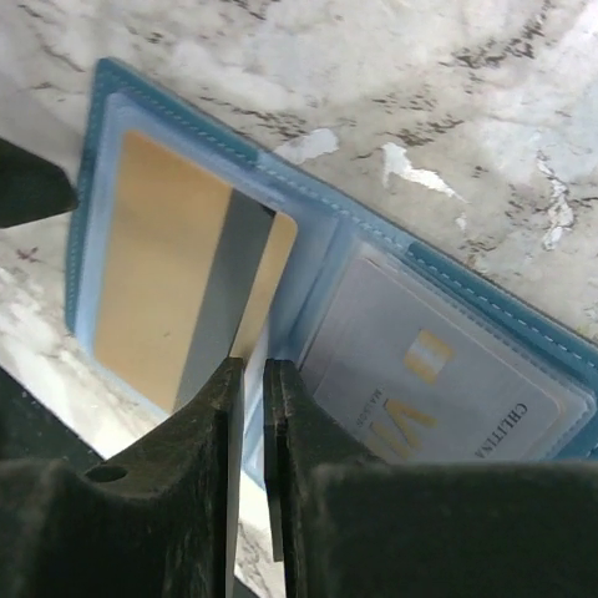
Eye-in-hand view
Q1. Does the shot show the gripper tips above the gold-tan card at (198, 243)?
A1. No

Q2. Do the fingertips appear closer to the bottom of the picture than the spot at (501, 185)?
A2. Yes

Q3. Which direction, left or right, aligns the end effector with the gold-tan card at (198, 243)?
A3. left

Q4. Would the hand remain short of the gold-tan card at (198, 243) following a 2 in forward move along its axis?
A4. No

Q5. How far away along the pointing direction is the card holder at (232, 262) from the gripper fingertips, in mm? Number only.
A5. 18

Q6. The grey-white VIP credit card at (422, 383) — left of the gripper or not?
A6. No

